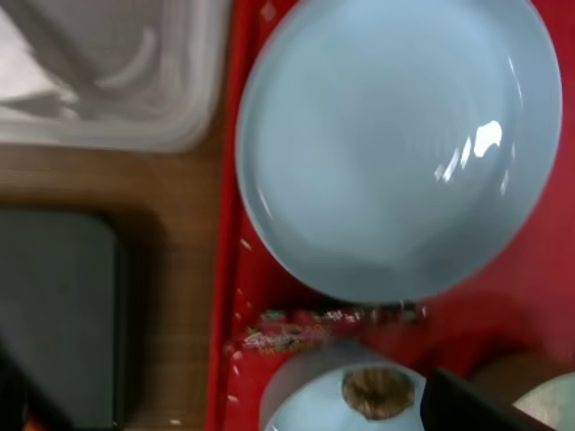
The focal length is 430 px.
gripper line-up move for the light blue plate at pixel column 401, row 118: right: 9.9 centimetres, up: 2.7 centimetres
tool tip to the light blue plate at pixel column 401, row 118 along axis: 17.7 centimetres
